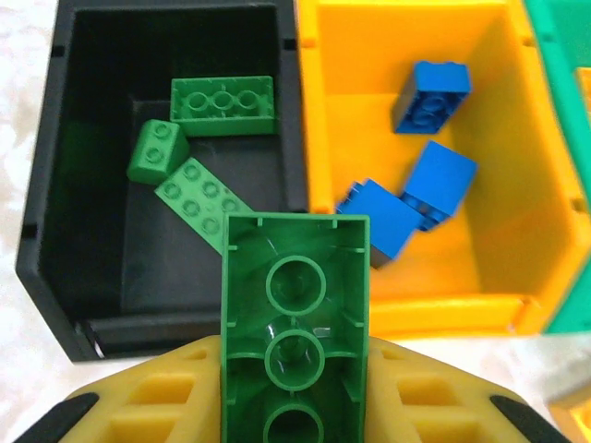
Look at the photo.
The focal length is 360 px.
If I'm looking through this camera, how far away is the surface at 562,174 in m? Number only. 0.162
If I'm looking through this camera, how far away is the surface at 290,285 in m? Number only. 0.089
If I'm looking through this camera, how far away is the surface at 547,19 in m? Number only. 0.185
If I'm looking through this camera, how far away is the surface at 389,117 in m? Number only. 0.253
